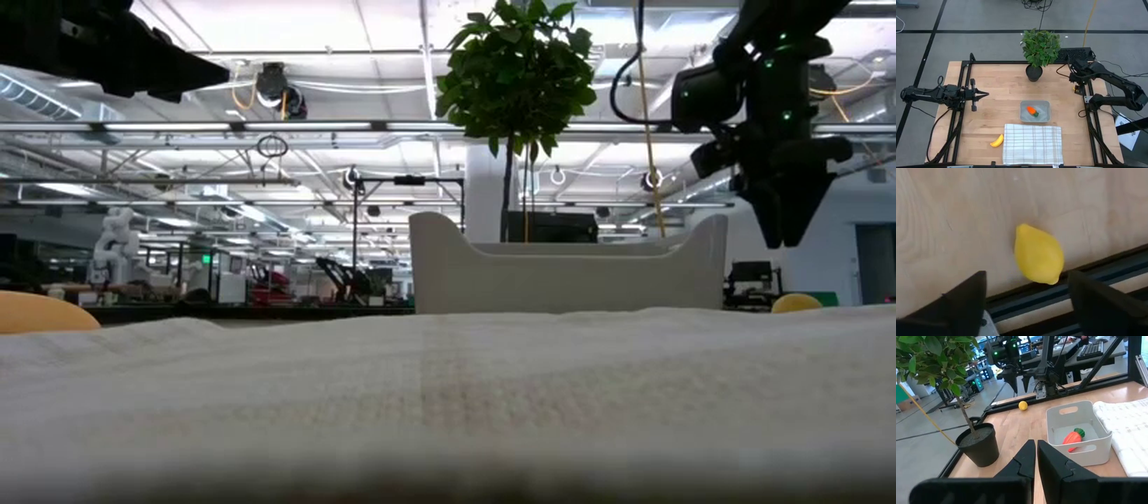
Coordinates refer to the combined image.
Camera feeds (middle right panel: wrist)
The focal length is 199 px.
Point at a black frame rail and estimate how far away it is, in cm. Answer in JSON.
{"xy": [1105, 277], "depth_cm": 19.9}
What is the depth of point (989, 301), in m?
0.206
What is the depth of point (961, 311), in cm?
6.4
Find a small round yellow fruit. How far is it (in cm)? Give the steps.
Position in the image: (1039, 253)
Endpoints: (1036, 282), (1041, 229)
Span in pixels = sqrt((1041 - 1036)^2 + (282 - 229)^2) = 53 px
Physical span ≈ 4.6 cm
Depth = focal length * physical span / span in pixels = 199 * 4.6 / 53 = 17.3 cm
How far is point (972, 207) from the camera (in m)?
0.182
